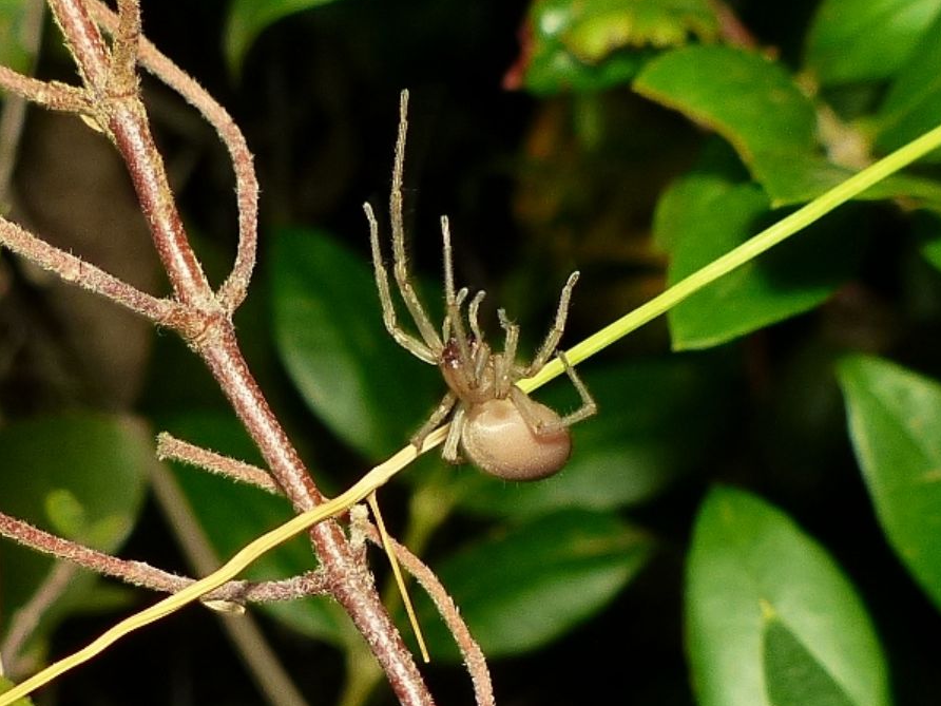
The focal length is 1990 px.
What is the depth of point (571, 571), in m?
0.14
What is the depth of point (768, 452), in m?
0.17
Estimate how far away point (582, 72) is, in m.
0.12
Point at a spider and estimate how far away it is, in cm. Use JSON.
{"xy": [474, 363], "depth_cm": 12.1}
